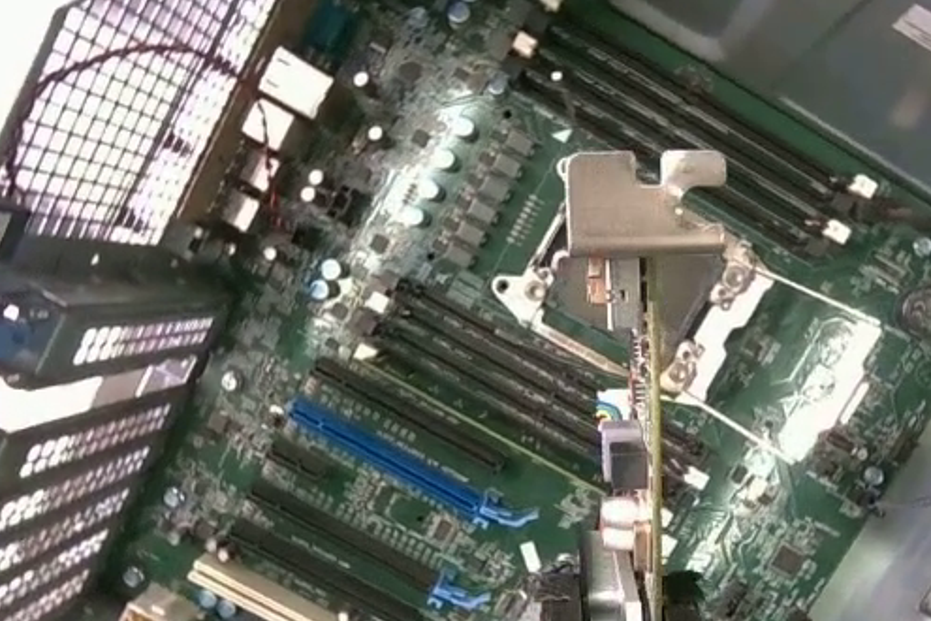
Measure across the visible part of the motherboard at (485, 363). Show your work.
Physical size ≈ 29.3 cm
Edges: (247, 230), (839, 561)
Size in pixels = √((839 - 247)² + (561 - 230)²) = 678 px
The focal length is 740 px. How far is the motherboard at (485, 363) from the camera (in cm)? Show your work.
Depth = focal length × physical size / size in pixels = 740 × 29.3 / 678 = 32.0 cm
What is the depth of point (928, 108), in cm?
23.9
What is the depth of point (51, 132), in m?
0.193
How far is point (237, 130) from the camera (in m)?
0.280
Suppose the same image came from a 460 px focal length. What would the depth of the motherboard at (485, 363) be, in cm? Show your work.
Depth = focal length × physical size / size in pixels = 460 × 29.3 / 678 = 19.9 cm
